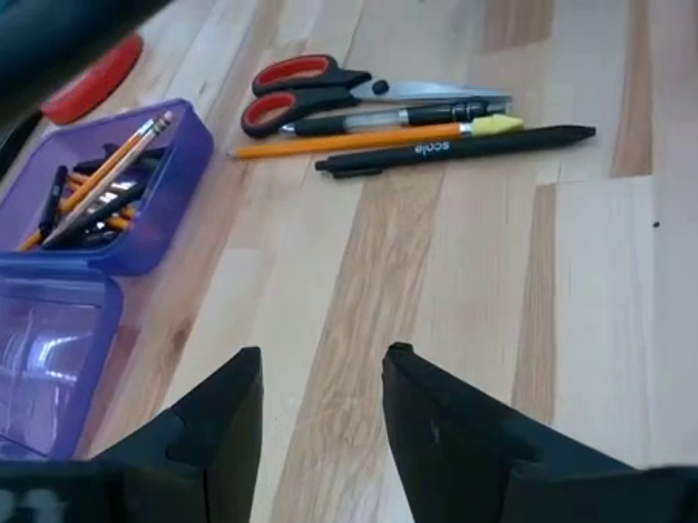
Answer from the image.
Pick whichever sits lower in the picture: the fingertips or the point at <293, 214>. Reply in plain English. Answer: In the picture, the fingertips appear lower than the point at <293, 214>.
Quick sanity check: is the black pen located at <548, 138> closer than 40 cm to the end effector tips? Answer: Yep
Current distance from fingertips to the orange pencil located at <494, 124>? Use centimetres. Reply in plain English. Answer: Distance from the fingertips to the orange pencil located at <494, 124>: 20.0 cm.
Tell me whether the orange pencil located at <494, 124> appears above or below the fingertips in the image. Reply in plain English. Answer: The orange pencil located at <494, 124> appears above the fingertips in the image.
